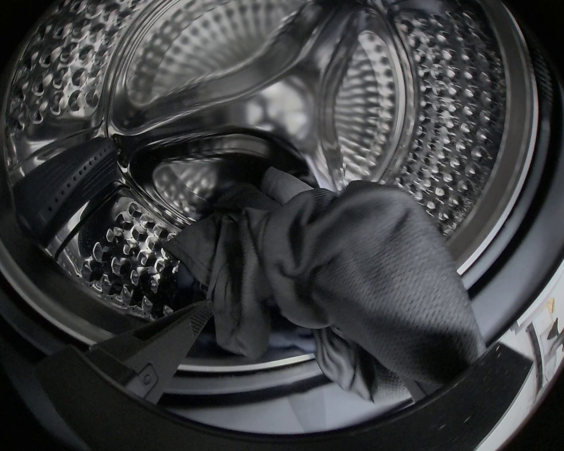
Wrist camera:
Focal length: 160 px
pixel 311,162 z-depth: 9 inches
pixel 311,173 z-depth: 9 inches
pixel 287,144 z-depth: 8 inches
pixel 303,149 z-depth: 8 inches
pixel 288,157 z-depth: 9 inches
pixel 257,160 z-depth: 9 inches
